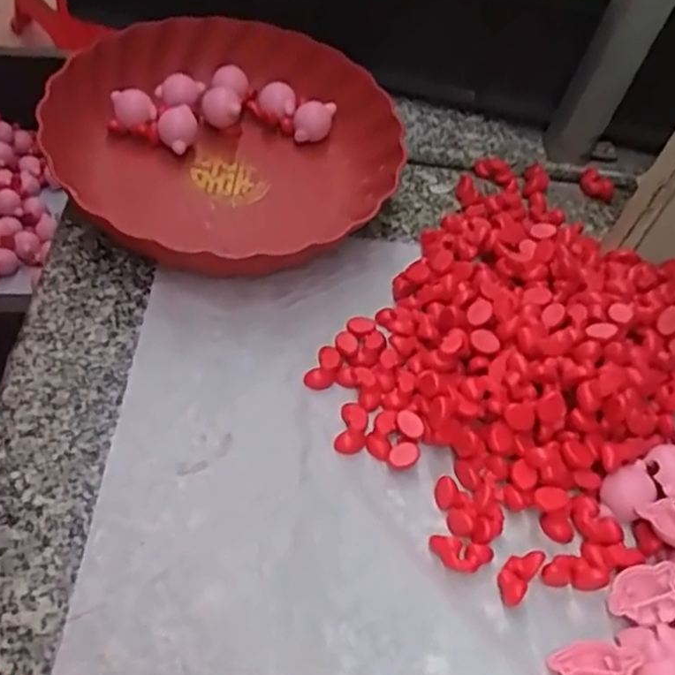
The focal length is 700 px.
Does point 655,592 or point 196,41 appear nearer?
point 655,592

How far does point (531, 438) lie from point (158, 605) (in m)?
0.21

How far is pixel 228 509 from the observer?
1.148 feet

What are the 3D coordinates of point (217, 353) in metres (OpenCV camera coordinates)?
(-0.072, 0.010, 0.413)

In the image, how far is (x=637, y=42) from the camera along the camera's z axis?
51.1cm

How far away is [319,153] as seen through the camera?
54.2cm

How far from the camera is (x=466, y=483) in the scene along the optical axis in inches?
15.09

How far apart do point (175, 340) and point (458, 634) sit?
22.1 cm

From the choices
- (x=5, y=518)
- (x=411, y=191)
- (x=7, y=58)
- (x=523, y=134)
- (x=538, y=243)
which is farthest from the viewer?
(x=7, y=58)

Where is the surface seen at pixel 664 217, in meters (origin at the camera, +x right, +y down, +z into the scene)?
(0.204, -0.075, 0.466)

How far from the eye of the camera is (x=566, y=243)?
0.47 m

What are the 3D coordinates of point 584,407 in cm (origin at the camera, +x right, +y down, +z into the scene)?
(13.2, 3.8, 39.3)

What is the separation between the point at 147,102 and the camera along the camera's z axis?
0.50 meters

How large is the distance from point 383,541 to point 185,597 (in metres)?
0.10

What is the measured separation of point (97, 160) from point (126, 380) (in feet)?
0.62

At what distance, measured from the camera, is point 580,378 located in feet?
1.30

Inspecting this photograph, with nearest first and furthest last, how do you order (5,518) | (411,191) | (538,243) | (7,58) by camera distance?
1. (5,518)
2. (538,243)
3. (411,191)
4. (7,58)

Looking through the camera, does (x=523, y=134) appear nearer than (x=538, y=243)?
No

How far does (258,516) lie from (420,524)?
0.09 metres

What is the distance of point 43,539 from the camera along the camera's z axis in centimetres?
32.4

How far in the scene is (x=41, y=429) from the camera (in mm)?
359

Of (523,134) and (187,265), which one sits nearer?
(187,265)

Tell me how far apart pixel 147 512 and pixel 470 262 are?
0.26 metres
